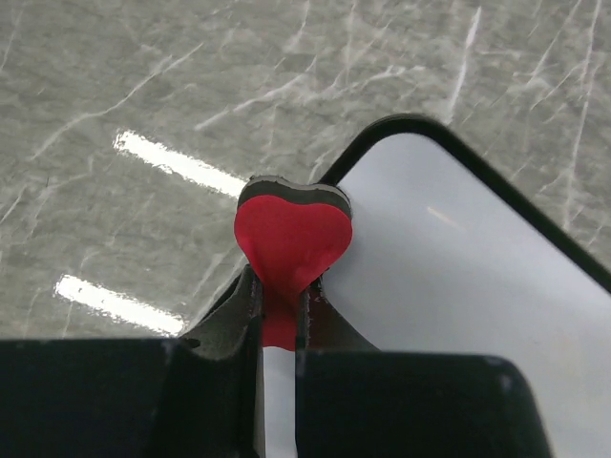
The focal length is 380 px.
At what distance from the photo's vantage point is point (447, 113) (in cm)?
27.3

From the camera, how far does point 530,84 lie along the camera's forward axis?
0.929ft

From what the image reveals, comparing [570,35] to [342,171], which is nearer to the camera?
[342,171]

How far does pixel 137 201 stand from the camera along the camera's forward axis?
0.795ft

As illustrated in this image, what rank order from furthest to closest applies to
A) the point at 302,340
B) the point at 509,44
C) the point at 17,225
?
the point at 509,44, the point at 17,225, the point at 302,340

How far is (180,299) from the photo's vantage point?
9.72 inches

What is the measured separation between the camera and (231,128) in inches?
9.86

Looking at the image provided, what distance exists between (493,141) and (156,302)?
268mm

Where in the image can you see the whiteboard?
[458, 286]

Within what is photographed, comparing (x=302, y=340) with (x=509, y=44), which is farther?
(x=509, y=44)

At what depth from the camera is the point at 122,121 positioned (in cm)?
24.0

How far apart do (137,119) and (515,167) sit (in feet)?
0.90

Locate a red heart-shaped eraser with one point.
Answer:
[291,239]

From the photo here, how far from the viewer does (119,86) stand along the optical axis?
0.786 feet

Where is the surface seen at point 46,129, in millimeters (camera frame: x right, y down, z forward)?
(-163, -65, 234)

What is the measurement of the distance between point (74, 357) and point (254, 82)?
9.63 inches

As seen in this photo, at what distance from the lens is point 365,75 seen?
264 millimetres

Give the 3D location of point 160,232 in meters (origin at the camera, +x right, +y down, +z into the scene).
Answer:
(-0.094, 0.001, 0.245)

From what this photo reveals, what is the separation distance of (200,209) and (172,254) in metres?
0.04
